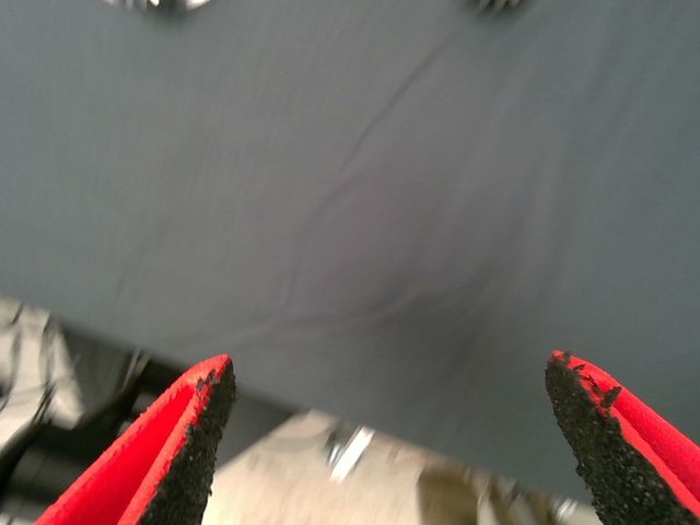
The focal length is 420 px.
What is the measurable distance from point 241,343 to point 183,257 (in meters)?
0.077

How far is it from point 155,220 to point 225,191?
5.4 cm

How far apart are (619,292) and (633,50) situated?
0.174 m

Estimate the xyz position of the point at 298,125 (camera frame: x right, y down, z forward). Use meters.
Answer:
(-0.040, -0.089, 0.283)

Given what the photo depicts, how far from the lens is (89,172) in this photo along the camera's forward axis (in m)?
0.283

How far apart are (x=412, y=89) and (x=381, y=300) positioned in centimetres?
15.0

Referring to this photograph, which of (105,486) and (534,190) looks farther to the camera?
(534,190)

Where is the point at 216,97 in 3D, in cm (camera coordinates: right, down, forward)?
(-9.3, -10.5, 27.6)

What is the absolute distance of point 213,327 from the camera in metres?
0.312

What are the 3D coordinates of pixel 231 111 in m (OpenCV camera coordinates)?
(-0.084, -0.097, 0.279)

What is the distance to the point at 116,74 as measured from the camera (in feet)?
0.885

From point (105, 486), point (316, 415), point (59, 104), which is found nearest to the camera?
point (105, 486)

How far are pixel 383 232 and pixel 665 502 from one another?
0.815 feet

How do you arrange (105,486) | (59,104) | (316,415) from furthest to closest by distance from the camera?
(316,415) > (59,104) > (105,486)

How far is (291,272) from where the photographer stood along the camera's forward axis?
0.306 metres

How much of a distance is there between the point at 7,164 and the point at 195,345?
0.174 meters

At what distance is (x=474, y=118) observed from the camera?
29.0cm

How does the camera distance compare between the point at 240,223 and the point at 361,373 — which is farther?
the point at 361,373

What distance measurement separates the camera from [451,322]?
321 millimetres

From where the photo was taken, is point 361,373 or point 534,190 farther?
point 361,373

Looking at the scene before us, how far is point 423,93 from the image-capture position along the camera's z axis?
28.4 cm

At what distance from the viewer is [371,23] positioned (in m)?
0.272

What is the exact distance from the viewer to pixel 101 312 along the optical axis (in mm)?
303
